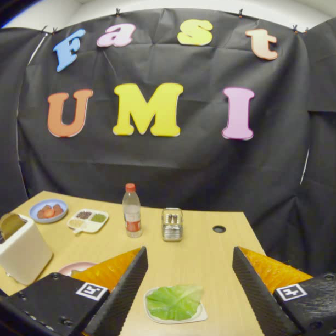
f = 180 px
Find the depth of the greens located at x=175, y=301.
a. 309 mm b. 201 mm
a
I'd like the distance from the camera to the wooden table located at x=203, y=260.
a. 481 mm b. 294 mm c. 180 mm
a
If I'm looking through this camera, how far away is the surface at x=178, y=225?
a. 289 mm b. 598 mm c. 140 mm
b
The surface at x=57, y=107 is how far from the wooden table located at x=203, y=260?
a. 1138 mm b. 4603 mm c. 2289 mm
a
Next, the distance between the greens located at x=175, y=301 and the surface at x=178, y=225.
a. 324 mm b. 174 mm
a
Based on this photo, what's the distance between the surface at x=283, y=49 and the surface at x=159, y=235?
a. 898 mm b. 1286 mm c. 628 mm d. 1840 mm
b
